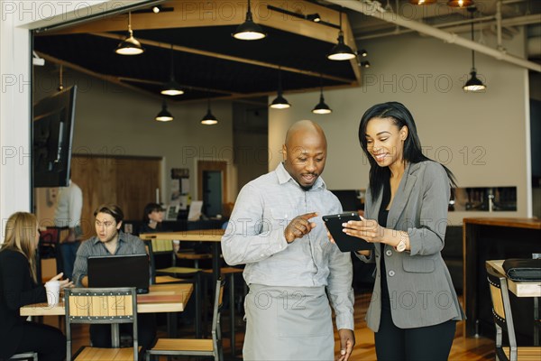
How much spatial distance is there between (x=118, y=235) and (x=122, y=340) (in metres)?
1.35

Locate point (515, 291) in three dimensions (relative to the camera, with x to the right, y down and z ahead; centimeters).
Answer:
(114, 52, 293)

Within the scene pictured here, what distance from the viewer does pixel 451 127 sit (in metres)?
9.94

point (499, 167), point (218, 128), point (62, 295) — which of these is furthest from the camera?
point (218, 128)

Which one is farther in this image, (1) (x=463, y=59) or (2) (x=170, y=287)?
(1) (x=463, y=59)

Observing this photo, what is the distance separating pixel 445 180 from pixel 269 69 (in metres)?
7.37

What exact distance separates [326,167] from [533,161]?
3.38 metres

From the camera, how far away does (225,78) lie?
1020 cm

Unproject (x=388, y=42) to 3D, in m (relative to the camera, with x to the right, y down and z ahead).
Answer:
(1.96, -2.29, 10.44)

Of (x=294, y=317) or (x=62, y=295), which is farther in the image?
(x=62, y=295)

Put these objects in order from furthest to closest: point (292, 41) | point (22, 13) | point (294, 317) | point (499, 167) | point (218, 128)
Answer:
point (218, 128), point (499, 167), point (292, 41), point (22, 13), point (294, 317)

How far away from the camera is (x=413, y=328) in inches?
89.4

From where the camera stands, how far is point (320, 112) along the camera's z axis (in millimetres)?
9922

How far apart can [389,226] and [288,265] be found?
41 cm

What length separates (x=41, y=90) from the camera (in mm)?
10742

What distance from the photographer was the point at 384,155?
2.32 metres

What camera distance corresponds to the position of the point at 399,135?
2322 millimetres

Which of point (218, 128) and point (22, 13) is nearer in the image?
point (22, 13)

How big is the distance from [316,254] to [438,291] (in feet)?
1.50

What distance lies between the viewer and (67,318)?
11.9 ft

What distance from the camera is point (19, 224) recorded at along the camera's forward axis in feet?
13.8

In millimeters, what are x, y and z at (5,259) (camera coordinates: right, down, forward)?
(-1694, 505, 4020)

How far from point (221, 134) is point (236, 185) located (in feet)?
4.56
